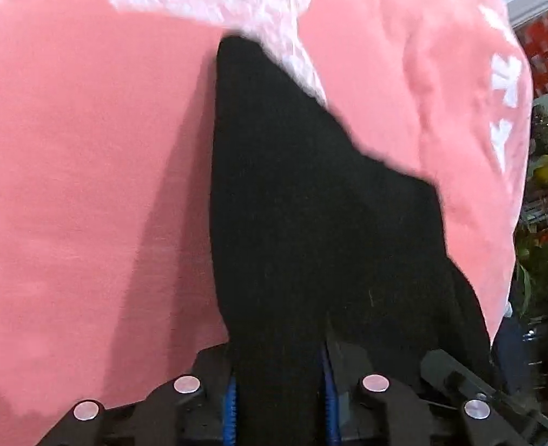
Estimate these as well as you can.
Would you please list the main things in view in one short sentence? In view are a black item that looks like cloth, a pink surface with some white patterning, and dark gripper parts with round, light-coloured screw-like spots.
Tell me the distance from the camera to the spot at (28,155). 138 mm
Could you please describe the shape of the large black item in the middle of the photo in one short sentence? It has an irregular, roughly triangular shape that is narrow at the top and widens toward the bottom.
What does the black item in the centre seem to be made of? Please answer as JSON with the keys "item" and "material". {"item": "black item in the centre", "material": "fabric"}
